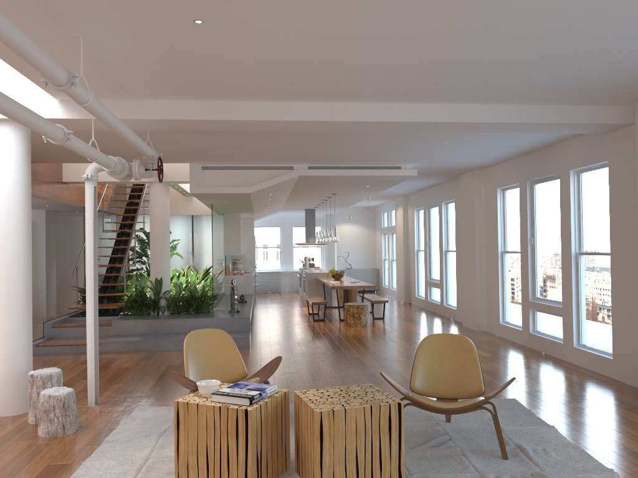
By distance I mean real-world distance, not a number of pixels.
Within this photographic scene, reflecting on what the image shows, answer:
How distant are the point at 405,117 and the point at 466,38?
5.34ft

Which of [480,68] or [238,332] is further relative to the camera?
[238,332]

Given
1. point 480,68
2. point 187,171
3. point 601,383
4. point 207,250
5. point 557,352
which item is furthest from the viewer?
point 207,250

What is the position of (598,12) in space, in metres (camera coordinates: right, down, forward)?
(1.63, -1.32, 3.22)

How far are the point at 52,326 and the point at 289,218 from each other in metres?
10.5

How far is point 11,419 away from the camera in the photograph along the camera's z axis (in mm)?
4785

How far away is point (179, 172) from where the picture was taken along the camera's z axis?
9.17 m

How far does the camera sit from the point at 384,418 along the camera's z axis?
3.26m

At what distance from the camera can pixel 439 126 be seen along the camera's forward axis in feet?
17.9

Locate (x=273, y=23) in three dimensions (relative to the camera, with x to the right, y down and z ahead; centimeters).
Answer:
(-27, -129, 331)

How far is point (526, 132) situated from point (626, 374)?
2702 mm

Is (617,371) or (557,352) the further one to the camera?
(557,352)

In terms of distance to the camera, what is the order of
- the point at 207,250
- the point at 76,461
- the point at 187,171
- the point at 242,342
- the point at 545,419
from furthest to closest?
the point at 207,250
the point at 187,171
the point at 242,342
the point at 545,419
the point at 76,461

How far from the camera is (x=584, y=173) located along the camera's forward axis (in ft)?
21.6

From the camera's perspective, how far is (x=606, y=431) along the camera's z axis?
4.25 m

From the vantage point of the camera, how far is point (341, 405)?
325 centimetres

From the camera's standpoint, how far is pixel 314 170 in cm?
828

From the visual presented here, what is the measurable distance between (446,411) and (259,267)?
14566mm

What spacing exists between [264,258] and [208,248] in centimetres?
476

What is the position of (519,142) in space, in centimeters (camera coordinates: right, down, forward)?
(247, -119, 680)

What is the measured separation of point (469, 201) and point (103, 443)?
720cm

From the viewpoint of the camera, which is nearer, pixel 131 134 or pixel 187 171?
pixel 131 134

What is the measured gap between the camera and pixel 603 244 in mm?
6227
